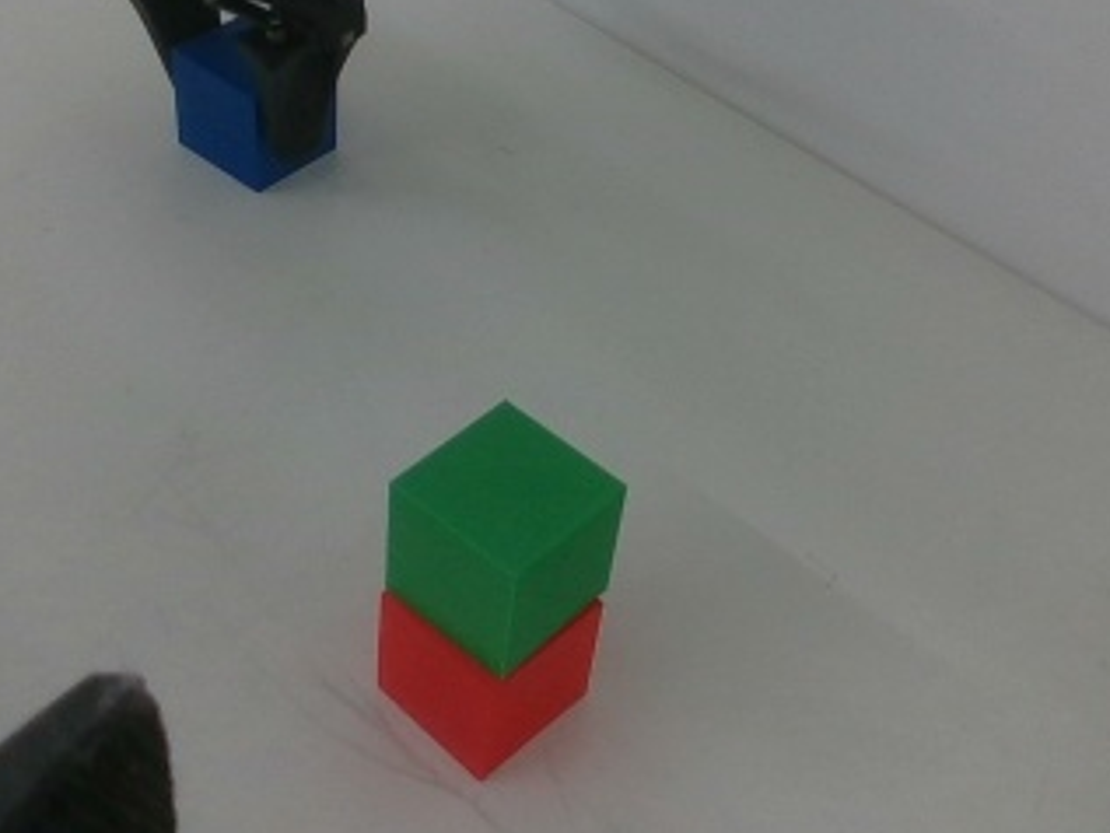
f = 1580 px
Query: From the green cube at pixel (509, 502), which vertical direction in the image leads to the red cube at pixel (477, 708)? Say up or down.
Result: down
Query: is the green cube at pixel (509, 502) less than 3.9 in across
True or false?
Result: True.
